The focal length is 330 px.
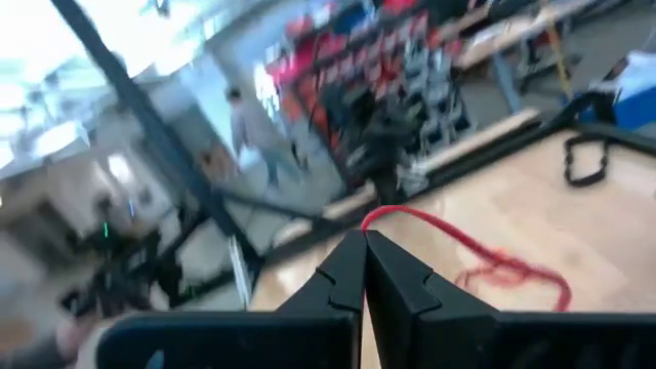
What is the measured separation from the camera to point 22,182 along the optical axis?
4109 mm

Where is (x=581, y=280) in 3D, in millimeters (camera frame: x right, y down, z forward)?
(276, 103, 360)

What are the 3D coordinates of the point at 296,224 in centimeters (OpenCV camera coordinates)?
(-9.0, 10.6, 90.7)

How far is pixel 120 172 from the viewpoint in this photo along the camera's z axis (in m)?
4.424

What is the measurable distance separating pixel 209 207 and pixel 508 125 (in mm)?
691

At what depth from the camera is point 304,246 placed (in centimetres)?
76.4

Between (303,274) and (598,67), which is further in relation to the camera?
(598,67)

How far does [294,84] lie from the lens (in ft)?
8.001

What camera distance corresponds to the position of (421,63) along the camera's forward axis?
2.016m

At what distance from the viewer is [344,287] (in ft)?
0.218

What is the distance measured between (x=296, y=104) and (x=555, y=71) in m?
2.237

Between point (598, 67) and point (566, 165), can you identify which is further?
point (598, 67)

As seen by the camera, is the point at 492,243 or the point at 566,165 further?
the point at 566,165

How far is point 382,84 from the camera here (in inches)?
83.87

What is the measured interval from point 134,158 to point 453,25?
424.1 cm

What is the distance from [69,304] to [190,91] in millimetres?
4527

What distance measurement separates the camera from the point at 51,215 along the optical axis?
4233 millimetres

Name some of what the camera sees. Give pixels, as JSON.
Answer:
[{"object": "red rubber band", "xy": [489, 256]}]
